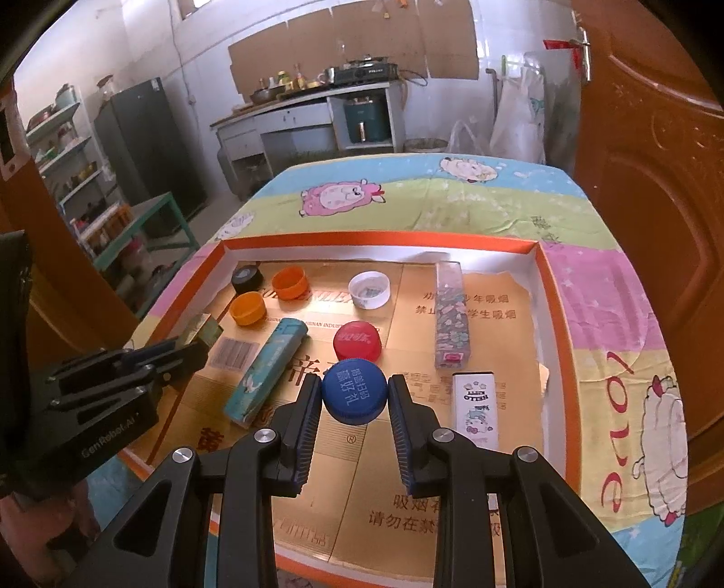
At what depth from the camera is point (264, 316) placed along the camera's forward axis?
220mm

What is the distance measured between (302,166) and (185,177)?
2394mm

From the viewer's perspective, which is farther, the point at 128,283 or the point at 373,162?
the point at 128,283

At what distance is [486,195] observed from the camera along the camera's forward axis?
0.298 meters

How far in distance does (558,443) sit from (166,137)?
292.0 centimetres

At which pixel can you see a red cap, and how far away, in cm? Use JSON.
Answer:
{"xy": [358, 340], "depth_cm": 17.0}

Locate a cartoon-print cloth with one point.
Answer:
(611, 317)

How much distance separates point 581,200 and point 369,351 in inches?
14.63

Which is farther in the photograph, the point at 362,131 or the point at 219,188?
the point at 219,188

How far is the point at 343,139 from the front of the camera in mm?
1402

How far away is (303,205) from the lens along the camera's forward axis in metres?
0.356

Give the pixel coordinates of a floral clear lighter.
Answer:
(453, 317)

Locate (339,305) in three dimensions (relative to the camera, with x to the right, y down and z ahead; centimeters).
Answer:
(-1.3, -0.3, 21.3)

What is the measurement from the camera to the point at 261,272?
0.262m

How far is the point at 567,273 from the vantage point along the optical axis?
196 mm

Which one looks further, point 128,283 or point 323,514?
point 128,283

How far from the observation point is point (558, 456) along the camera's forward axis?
0.333ft

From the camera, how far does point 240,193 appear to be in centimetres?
191.0

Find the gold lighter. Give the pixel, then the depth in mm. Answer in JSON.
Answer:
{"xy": [204, 330], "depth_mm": 171}

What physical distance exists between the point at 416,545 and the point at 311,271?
22.3 cm

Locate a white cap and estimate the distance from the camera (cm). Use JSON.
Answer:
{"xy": [370, 290], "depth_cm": 20.6}

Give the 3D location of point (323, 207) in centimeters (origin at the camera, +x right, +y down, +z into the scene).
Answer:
(-4.3, -13.1, 33.9)

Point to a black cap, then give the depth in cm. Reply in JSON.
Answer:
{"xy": [247, 278], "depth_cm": 24.2}
